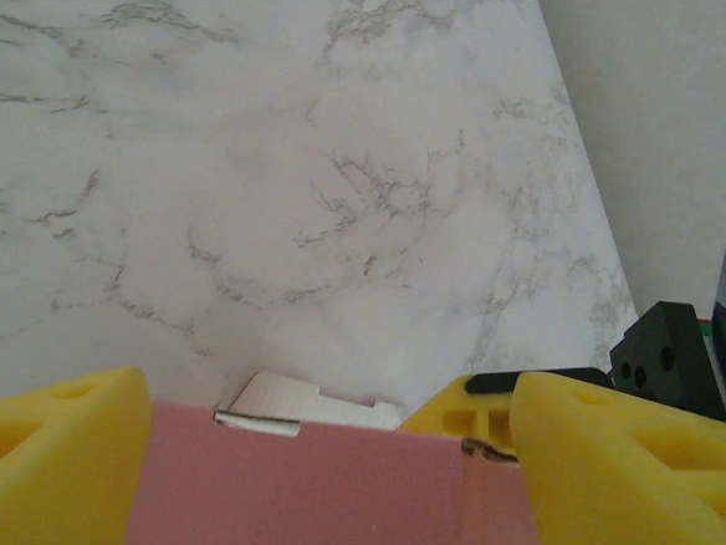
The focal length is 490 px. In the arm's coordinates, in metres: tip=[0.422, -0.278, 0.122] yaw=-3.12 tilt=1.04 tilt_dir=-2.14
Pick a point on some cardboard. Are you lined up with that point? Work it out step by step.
Cardboard: at (412, 479)
Spot straight below the gripper: (121, 387)
Gap right in the picture ~ 0.012 m
Gap up in the picture ~ -0.015 m
Picture right, in the arm's axes = (cos(yaw), sin(yaw)) = (cos(-3.12), sin(-3.12)) = (-1.000, -0.022)
Picture up, in the arm's axes = (-sin(yaw), cos(yaw)) = (0.022, -1.000)
Move = gap right * picture right + gap up * picture up = 0.012 * (-1.000, -0.022) + (-0.015) * (0.022, -1.000) = (-0.012, 0.015) m
New position = tip + move = (0.422, -0.278) + (-0.012, 0.015) = (0.410, -0.263) m
Length of the move = sqrt((-0.012)**2 + 0.015**2) = 0.019 m
Lined up (within 0.02 m)? 0.019 < 0.02, so yes
